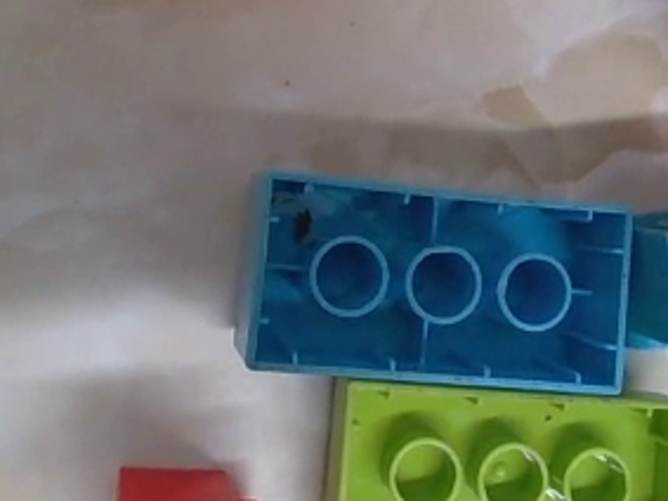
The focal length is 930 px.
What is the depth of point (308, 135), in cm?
17.4
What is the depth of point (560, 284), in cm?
15.6
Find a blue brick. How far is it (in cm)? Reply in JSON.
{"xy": [376, 282], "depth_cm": 15.3}
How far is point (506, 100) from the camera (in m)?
0.180
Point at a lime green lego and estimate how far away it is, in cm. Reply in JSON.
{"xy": [449, 478], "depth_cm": 16.2}
